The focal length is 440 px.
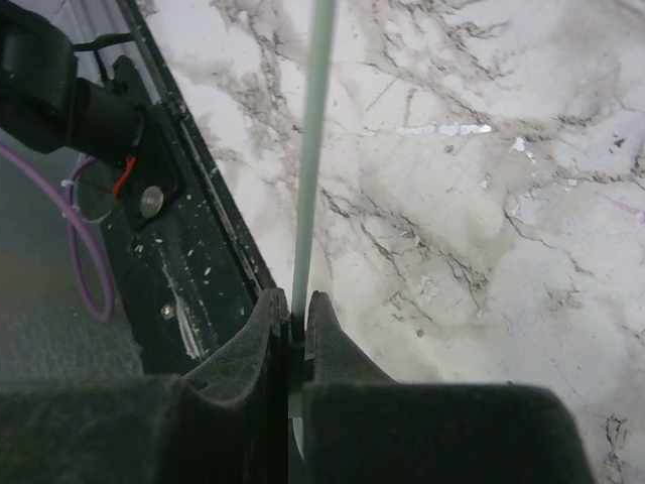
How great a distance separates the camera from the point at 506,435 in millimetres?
31

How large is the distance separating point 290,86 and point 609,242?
0.786 ft

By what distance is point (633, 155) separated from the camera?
214 mm

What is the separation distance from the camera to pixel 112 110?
0.385 m

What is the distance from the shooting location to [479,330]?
23.6cm

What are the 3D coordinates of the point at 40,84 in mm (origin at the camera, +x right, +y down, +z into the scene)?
(-206, -116, 315)

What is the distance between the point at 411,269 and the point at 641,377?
12.1 cm

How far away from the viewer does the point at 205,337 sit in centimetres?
33.3

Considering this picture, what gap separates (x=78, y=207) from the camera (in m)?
0.460

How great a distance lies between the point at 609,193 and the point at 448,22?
0.476ft

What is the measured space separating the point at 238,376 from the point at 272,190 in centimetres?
26.0

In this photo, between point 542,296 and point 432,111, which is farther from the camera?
point 432,111

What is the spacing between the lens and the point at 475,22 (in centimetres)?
26.9

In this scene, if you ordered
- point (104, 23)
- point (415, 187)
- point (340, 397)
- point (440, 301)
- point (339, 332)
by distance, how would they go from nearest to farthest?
1. point (340, 397)
2. point (339, 332)
3. point (440, 301)
4. point (415, 187)
5. point (104, 23)

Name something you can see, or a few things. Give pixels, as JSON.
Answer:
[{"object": "taut cable", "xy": [313, 121]}]

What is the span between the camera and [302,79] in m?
0.333

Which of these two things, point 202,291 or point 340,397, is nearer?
point 340,397

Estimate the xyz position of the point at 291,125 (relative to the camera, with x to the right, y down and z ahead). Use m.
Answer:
(-0.023, -0.088, 0.330)
